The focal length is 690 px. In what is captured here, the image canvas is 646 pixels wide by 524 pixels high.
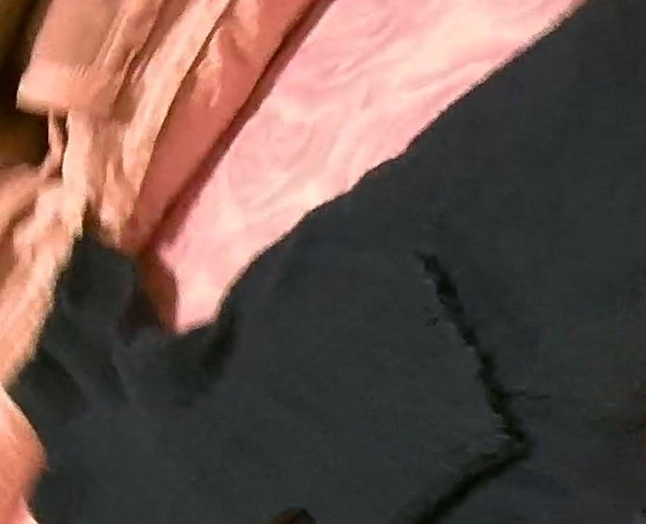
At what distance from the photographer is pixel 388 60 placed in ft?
1.137

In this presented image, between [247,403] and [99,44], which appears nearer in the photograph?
[247,403]

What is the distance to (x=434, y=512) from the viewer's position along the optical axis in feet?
0.691

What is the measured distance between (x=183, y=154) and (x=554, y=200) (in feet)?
0.936

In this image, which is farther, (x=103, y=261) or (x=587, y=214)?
(x=103, y=261)

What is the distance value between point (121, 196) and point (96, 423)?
143mm

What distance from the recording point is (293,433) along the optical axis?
0.910 feet

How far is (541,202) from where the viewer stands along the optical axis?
22.5cm

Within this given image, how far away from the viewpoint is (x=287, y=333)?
0.302 meters

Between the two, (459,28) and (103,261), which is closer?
(459,28)

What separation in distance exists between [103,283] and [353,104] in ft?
0.634

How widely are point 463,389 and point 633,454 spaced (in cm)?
6.3

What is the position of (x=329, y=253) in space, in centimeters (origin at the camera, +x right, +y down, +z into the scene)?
(0.3, -0.4, 30.1)

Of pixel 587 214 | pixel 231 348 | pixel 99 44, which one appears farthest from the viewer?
pixel 99 44

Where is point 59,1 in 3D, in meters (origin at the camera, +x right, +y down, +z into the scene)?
(-0.181, -0.175, 0.418)

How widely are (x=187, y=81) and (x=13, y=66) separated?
0.176 m

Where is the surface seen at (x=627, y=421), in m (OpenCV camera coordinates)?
(0.084, 0.044, 0.175)

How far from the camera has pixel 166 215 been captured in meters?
0.465

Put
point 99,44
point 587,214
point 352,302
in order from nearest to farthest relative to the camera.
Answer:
point 587,214 → point 352,302 → point 99,44

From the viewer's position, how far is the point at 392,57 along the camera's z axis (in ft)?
1.129

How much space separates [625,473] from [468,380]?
0.208 feet

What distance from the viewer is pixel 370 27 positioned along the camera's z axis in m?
0.372

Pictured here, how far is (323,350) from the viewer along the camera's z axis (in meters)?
0.281
